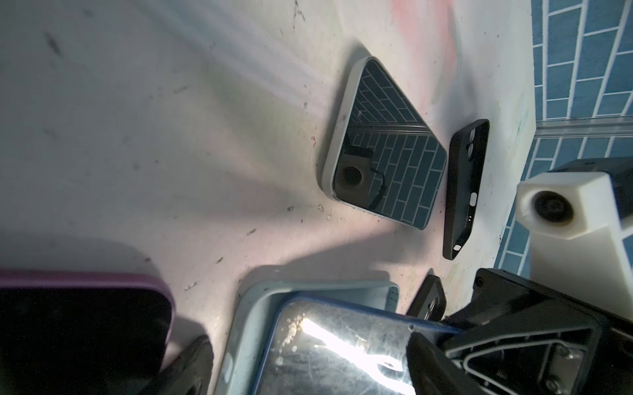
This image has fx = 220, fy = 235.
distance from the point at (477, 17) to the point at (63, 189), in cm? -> ~31.2 cm.
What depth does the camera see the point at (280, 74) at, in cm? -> ~9.3 cm.
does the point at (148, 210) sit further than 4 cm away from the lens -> Yes.
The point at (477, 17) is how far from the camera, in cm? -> ~20.5 cm.
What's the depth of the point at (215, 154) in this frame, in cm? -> ~8.3 cm.
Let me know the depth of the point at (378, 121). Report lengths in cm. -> ~12.8 cm.
